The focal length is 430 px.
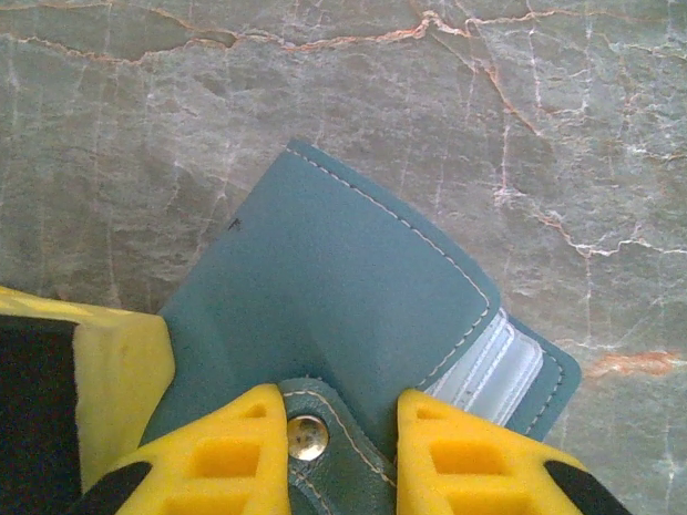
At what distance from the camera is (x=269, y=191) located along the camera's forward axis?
0.324 ft

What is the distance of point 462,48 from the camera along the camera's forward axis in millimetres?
119

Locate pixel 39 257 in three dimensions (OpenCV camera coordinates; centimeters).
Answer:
(-7.7, 0.0, 10.9)

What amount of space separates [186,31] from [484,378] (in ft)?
0.387

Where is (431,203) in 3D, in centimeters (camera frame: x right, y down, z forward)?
(2.3, -1.4, 11.3)

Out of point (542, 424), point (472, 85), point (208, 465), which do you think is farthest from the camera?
point (472, 85)

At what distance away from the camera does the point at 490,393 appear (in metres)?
0.096

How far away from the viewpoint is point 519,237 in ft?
0.369

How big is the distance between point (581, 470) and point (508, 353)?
0.037 metres

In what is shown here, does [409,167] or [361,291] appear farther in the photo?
[409,167]

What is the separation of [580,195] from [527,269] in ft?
0.083

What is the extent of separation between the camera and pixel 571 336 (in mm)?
110

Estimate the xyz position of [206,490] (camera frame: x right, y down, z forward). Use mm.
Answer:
(-18, 31, 59)

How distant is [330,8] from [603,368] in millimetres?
120

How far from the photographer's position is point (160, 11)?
0.118 metres

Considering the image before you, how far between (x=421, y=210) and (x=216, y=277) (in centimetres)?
5.4

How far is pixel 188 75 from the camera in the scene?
11.6 centimetres

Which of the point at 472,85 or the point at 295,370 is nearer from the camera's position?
the point at 295,370

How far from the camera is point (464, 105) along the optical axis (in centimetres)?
11.7

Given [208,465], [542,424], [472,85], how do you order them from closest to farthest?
[208,465], [542,424], [472,85]

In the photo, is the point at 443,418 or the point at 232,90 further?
the point at 232,90

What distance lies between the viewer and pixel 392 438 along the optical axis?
86mm

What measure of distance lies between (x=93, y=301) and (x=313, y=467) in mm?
68
